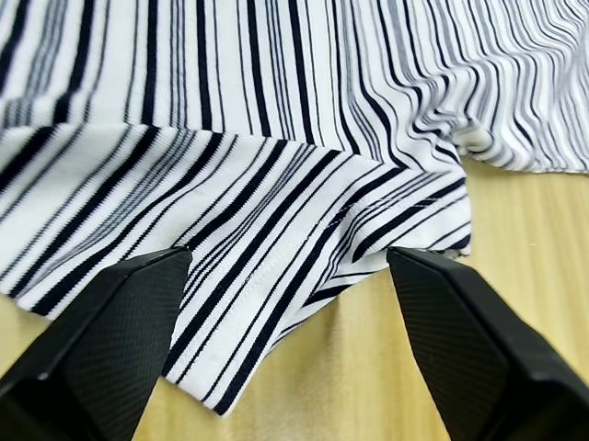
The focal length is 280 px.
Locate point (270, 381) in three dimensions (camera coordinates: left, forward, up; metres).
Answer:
(0.010, 0.114, -0.059)

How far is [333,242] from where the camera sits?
12.8 cm

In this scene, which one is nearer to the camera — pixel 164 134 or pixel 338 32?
pixel 164 134

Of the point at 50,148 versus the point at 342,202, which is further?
the point at 342,202

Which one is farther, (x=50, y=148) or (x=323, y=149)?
(x=323, y=149)

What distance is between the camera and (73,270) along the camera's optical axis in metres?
0.099

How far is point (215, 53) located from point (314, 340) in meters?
0.136

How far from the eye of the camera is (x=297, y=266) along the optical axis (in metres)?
0.123

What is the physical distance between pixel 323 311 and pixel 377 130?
96 mm

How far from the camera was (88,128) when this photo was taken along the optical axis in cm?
10.1

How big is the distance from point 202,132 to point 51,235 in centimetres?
6.7

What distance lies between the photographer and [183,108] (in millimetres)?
120

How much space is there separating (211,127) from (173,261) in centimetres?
6.5

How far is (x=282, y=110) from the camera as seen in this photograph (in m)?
0.134

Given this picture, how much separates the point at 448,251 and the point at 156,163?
0.460ft

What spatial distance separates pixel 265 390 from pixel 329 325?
0.037m

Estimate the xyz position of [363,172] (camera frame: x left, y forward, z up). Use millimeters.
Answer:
(-34, 137, 32)

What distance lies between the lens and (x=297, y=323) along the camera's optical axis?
120 mm

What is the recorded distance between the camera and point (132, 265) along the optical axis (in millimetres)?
71

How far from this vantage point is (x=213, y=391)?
10.5 cm

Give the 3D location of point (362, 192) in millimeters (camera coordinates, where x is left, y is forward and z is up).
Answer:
(-33, 134, 21)
